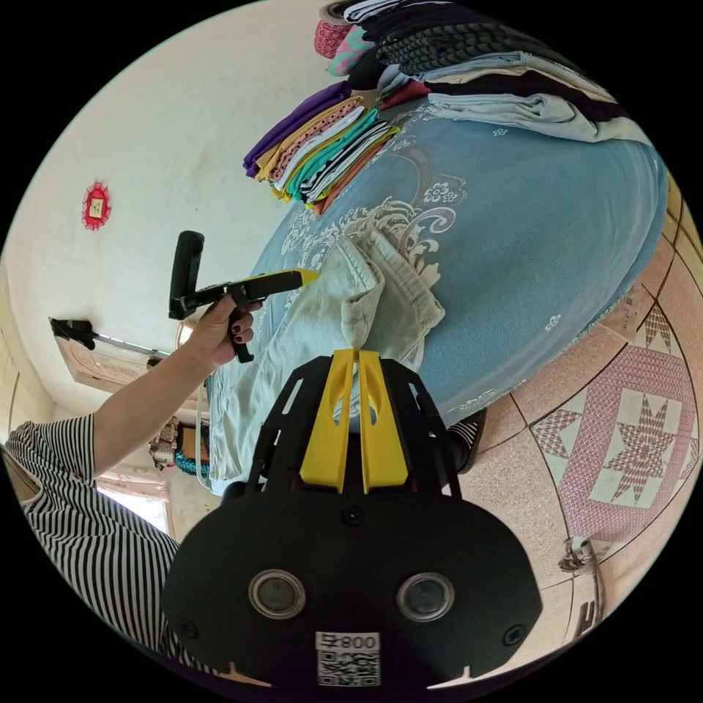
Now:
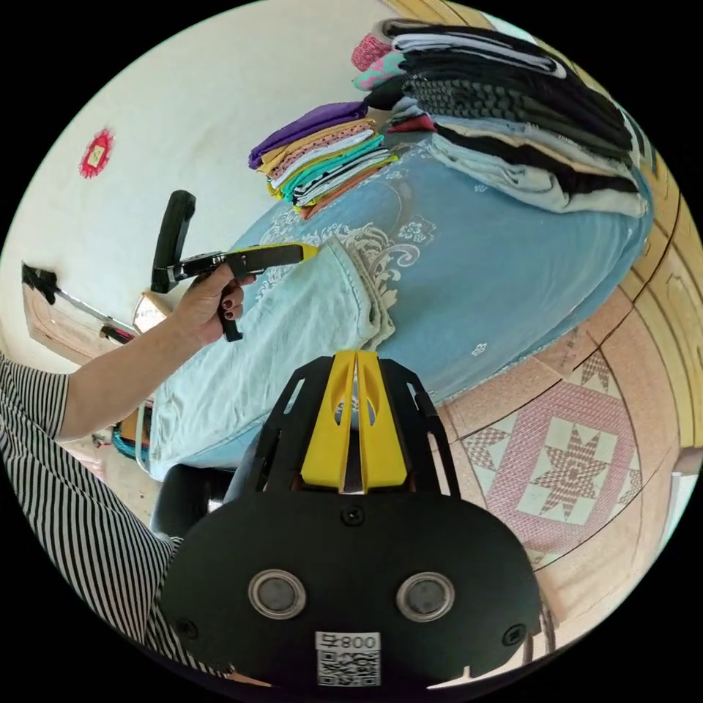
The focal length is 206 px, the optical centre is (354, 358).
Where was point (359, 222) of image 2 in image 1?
[377, 200]
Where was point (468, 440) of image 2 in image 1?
[537, 426]
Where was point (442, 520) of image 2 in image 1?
on the gripper
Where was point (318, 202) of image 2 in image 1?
[329, 193]
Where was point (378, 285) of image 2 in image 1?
[413, 262]
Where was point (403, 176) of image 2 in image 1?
[411, 143]
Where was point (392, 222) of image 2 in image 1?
[413, 189]
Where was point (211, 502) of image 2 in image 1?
hidden
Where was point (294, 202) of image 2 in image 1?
[304, 199]
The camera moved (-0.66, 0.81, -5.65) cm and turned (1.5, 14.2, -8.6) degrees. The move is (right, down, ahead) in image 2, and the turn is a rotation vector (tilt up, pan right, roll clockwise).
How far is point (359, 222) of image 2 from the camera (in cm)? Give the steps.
In image 1: (377, 200)
Lens distortion: too large to triangulate
Depth by eye ≈ 40.2 cm
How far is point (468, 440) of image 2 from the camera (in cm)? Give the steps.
In image 1: (537, 426)
Lens distortion: too large to triangulate
Depth by eye ≈ 66.5 cm
